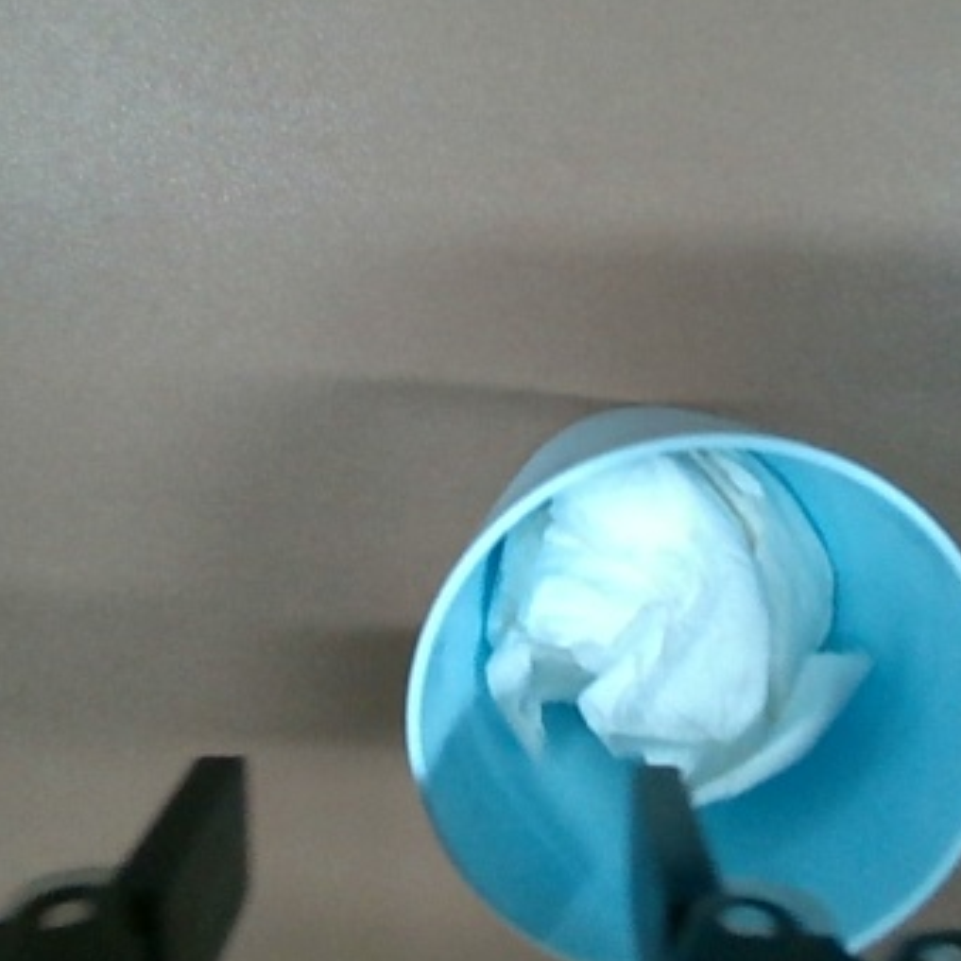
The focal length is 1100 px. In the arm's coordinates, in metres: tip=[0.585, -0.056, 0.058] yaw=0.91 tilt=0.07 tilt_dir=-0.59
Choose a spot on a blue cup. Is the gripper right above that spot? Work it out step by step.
Blue cup: pixel (866, 826)
Spot straight below the gripper: (453, 692)
Offset right in the image ≈ 0.061 m
Offset up in the image ≈ 0.007 m (measured in the arm's xy plane; from this camera angle, the point appears below the landing spot)
Image right, in the arm's axes = (cos(yaw), sin(yaw)) = (cos(0.91), sin(0.91)) = (0.614, 0.790)
Image up, in the arm's axes = (-sin(yaw), cos(yaw)) = (-0.790, 0.614)
Move = offset right · image right + offset up · image up = 0.061 · (0.614, 0.790) + 0.007 · (-0.790, 0.614) = (0.032, 0.052) m
Goal = tip + move = (0.585, -0.056) + (0.032, 0.052) = (0.617, -0.004) m
Distance to move = √(0.032² + 0.052²) = 0.061 m
Lined up (within 0.02 m)? 0.061 ≥ 0.02, so no
